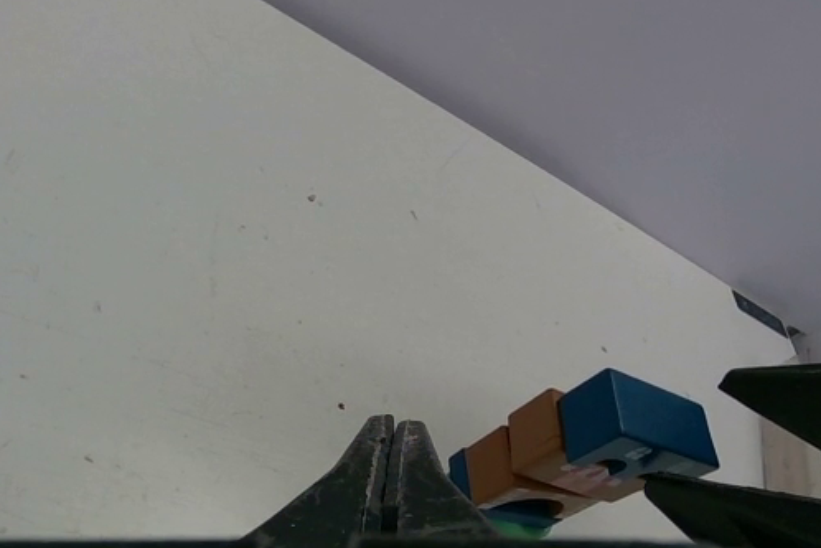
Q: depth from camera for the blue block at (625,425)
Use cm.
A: 23.8 cm
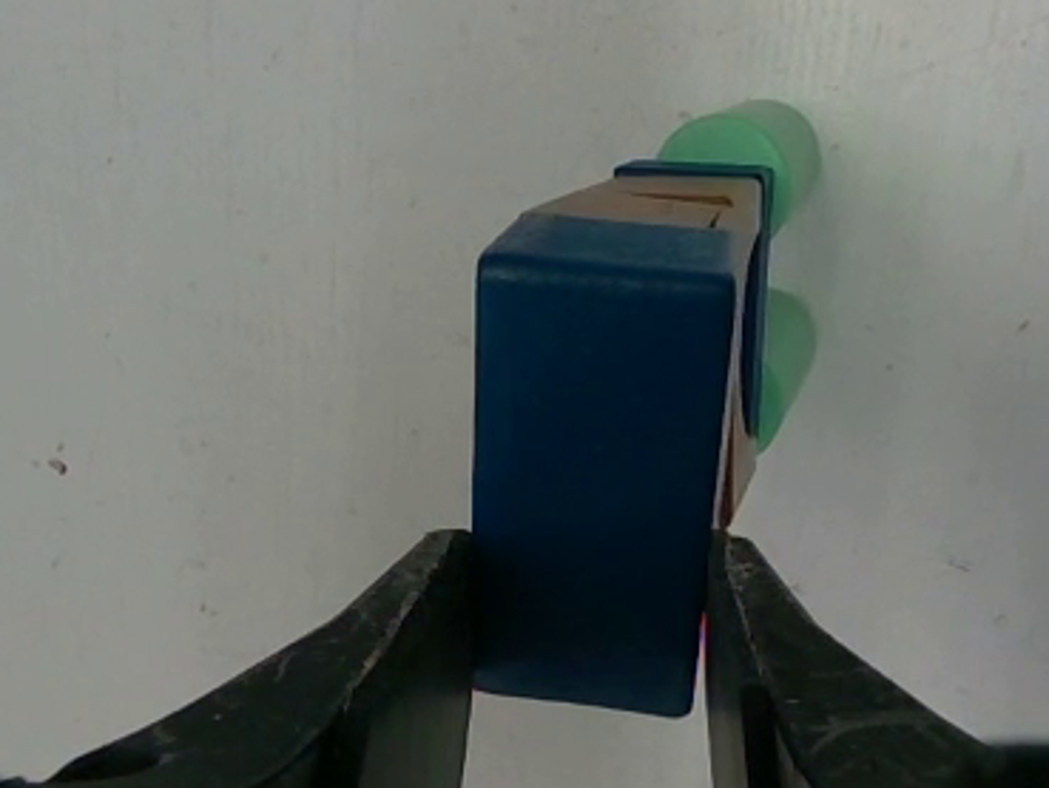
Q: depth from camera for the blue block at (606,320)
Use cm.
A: 13.0 cm
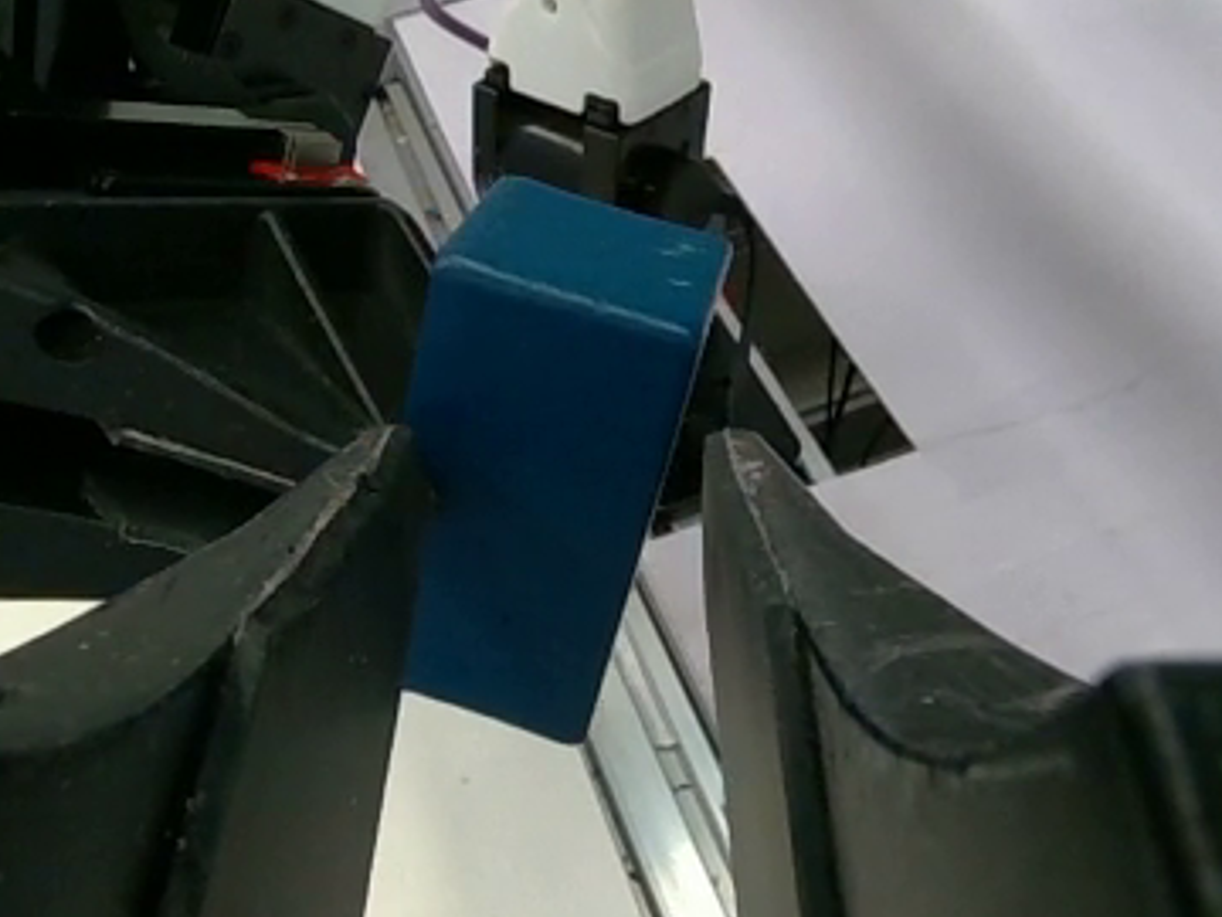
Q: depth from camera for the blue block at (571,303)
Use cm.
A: 14.0 cm
